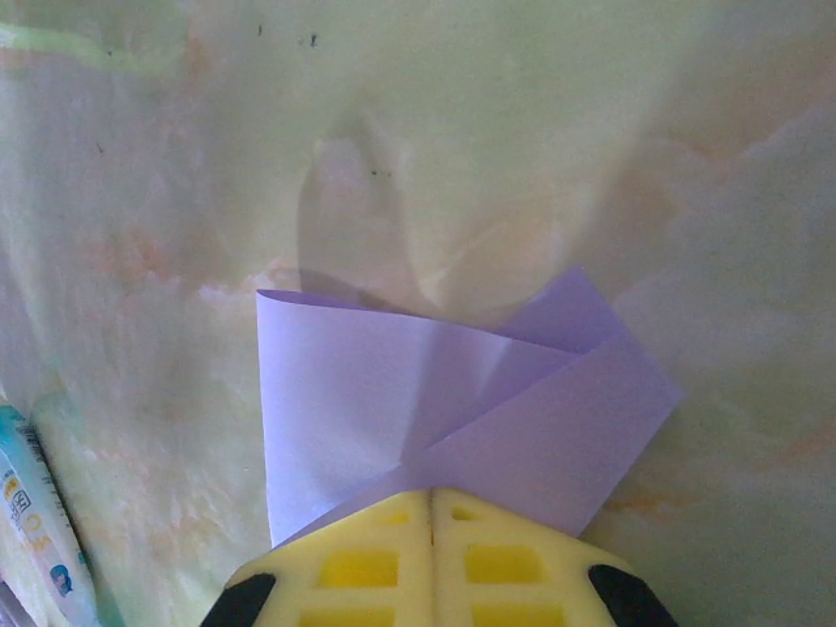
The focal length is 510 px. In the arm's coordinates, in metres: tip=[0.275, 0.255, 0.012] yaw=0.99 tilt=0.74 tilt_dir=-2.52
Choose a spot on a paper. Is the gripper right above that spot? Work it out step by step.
Paper: at (529, 417)
Spot straight below the gripper: (441, 506)
Gap right in the picture ≈ 0.018 m
Gap up in the picture ≈ 0.023 m
Picture right, in the arm's axes = (cos(yaw), sin(yaw)) = (cos(0.99), sin(0.99)) = (0.549, 0.836)
Picture up, in the arm's axes = (-sin(yaw), cos(yaw)) = (-0.836, 0.549)
Move = gap right × picture right + gap up × picture up = 0.018 × (0.549, 0.836) + 0.023 × (-0.836, 0.549) = (-0.009, 0.028) m
New position = tip + move = (0.275, 0.255) + (-0.009, 0.028) = (0.266, 0.283) m
Length of the move = √((-0.009)² + 0.028²) = 0.029 m
Lined up (within 0.02 m)? 0.029 ≥ 0.02, so no
